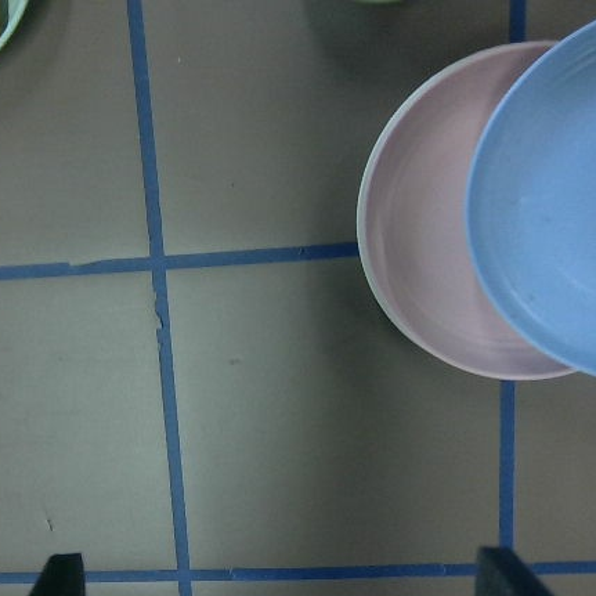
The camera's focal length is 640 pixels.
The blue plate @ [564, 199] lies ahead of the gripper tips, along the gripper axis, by 27 cm.
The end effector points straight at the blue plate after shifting 21 cm to the right and 12 cm up.
